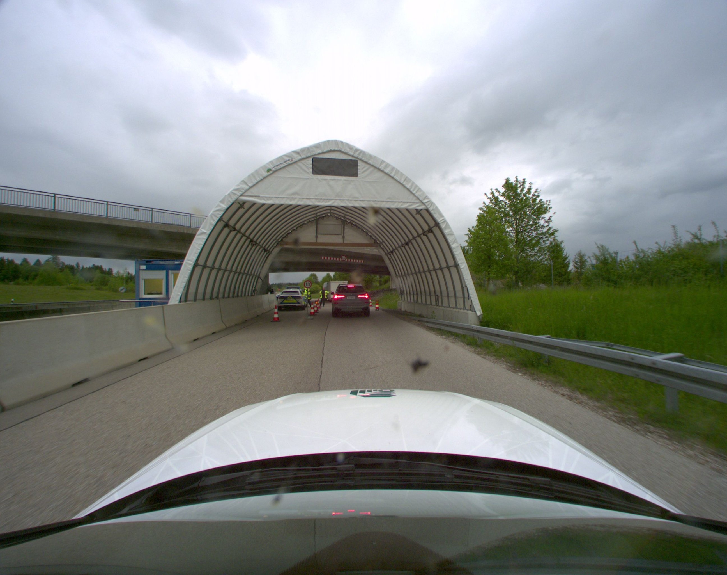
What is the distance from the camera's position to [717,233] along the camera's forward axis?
11.2m

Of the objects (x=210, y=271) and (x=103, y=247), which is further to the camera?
(x=103, y=247)

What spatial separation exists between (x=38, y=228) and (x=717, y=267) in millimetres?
36415

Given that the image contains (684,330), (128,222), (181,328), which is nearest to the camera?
(684,330)

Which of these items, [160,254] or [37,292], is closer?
[160,254]

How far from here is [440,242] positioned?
11574 millimetres

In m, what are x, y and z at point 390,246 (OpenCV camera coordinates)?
(1.45, -2.57, 17.97)

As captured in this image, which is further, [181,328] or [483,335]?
[181,328]

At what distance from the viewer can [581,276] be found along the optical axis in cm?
1475

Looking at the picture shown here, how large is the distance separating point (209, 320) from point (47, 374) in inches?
215

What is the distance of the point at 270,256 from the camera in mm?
18870

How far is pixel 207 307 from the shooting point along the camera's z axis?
9.55 m

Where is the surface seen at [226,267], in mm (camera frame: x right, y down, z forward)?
(-6421, -796, 12284)

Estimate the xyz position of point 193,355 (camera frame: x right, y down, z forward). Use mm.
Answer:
(-4044, 1598, 6293)

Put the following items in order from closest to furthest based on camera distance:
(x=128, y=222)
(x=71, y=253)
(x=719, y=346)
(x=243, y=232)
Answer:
(x=719, y=346) → (x=243, y=232) → (x=128, y=222) → (x=71, y=253)

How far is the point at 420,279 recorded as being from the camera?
620 inches

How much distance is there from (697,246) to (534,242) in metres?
16.7

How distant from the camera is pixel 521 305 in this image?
9517 millimetres

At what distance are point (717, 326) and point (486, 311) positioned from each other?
6.30 m

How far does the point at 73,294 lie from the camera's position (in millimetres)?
62842

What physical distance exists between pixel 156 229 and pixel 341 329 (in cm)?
1987

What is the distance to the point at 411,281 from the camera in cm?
1732

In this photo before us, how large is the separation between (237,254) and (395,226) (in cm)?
818
